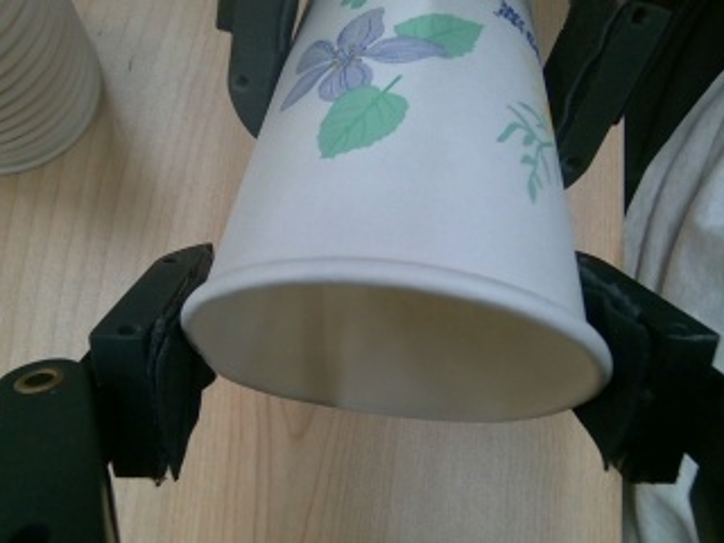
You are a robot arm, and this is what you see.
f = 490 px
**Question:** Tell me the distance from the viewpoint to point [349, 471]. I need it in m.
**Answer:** 0.17 meters

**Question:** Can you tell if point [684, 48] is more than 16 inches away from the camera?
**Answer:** No

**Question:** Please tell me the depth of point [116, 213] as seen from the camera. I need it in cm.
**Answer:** 17 centimeters

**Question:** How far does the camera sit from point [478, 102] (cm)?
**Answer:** 6 centimeters

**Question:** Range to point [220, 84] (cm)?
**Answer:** 19 centimeters

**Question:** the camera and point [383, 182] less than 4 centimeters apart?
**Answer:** No

